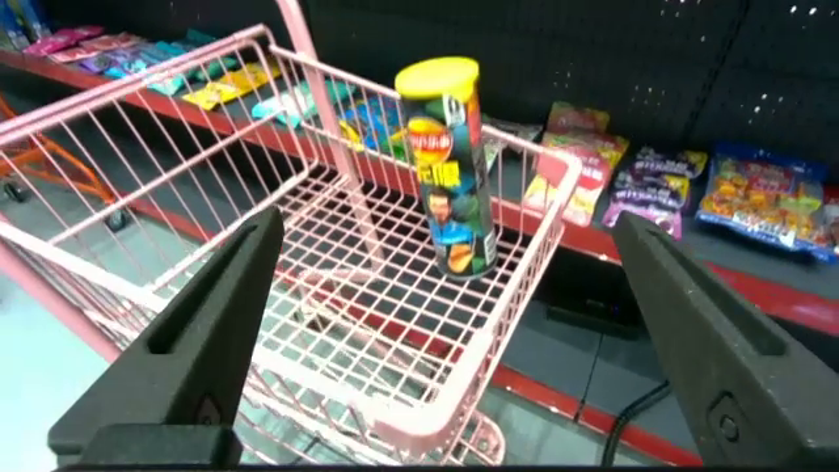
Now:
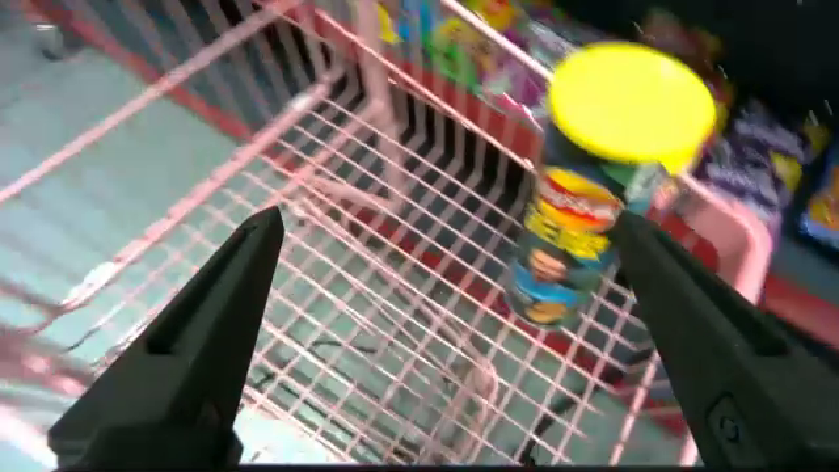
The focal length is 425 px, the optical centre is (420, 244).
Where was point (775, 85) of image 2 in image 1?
[654, 133]
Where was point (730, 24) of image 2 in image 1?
[603, 99]
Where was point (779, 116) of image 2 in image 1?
[668, 154]
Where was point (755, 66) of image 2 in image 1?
[634, 123]
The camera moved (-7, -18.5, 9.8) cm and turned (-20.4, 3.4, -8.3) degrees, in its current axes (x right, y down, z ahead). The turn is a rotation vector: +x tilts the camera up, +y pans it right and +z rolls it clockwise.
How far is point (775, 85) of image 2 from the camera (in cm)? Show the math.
Same point in image 1: (654, 133)
Lens distortion: small
Without the rotation = (654, 133) rotated by (20.4, -3.4, 8.3) degrees = (683, -4)
Parallax in x = 683 - 775 = -92 px
Pixels from centre = 683 - 420 = 263 px
Depth = (focal length × move right - pixels from centre × move ahead) / parallax = (425 × (-7) - 263 × 9.8) / (-92) = (-2975 - 2577.4) / (-92) = -5552.4 / (-92) = 60.4 cm
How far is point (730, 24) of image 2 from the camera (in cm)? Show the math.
Same point in image 1: (603, 99)
Lens distortion: small
Without the rotation = (603, 99) rotated by (20.4, -3.4, 8.3) degrees = (641, -60)
Parallax in x = 641 - 730 = -89 px
Pixels from centre = 641 - 420 = 221 px
Depth = (focal length × move right - pixels from centre × move ahead) / parallax = (425 × (-7) - 221 × 9.8) / (-89) = (-2975 - 2165.8) / (-89) = -5140.8 / (-89) = 57.8 cm
